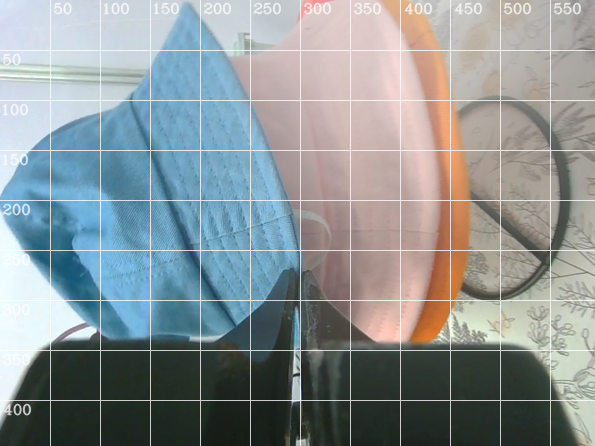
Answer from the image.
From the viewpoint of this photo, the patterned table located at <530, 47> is 217mm away.
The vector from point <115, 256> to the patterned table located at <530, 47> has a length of 257mm.
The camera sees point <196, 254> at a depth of 155mm.
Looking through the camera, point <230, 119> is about 145mm away.
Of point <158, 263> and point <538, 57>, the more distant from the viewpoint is point <538, 57>.
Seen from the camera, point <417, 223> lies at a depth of 153mm.
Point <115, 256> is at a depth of 156mm.
